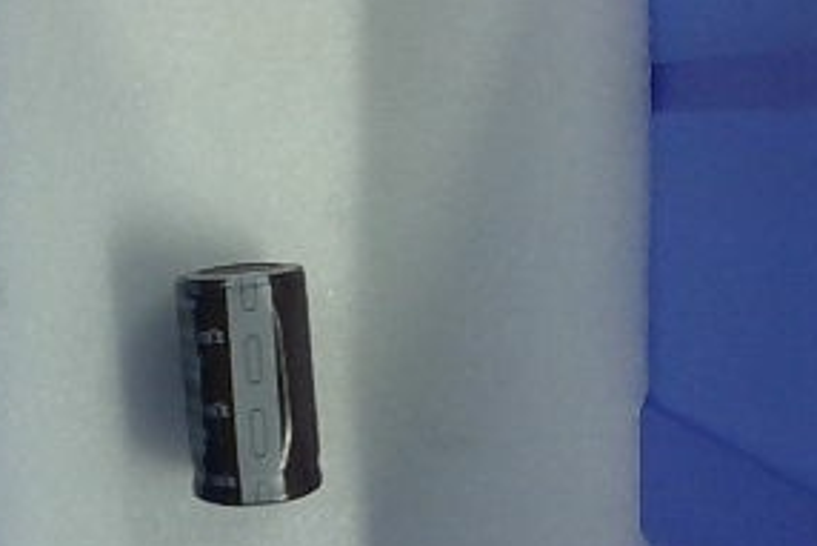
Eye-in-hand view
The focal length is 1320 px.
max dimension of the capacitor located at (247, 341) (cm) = 6
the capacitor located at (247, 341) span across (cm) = 3
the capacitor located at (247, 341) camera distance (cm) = 30
